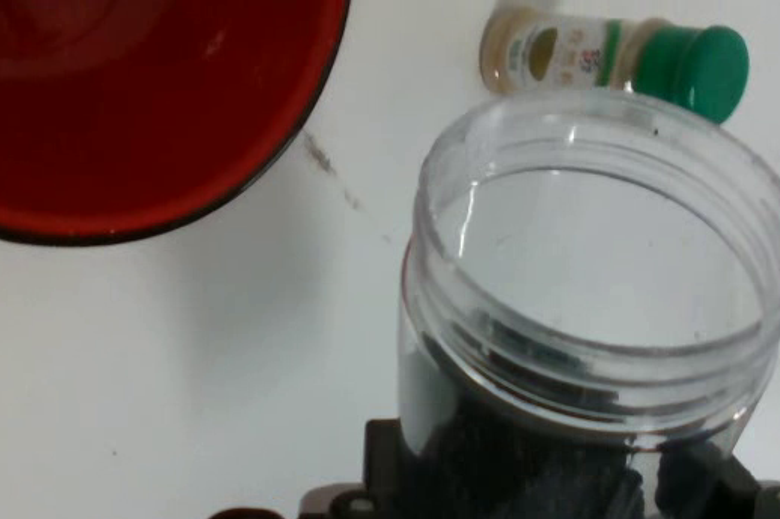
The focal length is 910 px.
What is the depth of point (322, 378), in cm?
38.2
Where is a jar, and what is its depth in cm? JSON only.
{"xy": [688, 68], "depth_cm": 31.8}
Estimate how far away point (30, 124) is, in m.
0.256
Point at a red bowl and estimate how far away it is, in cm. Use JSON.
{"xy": [80, 118], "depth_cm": 26.4}
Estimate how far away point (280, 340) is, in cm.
36.2
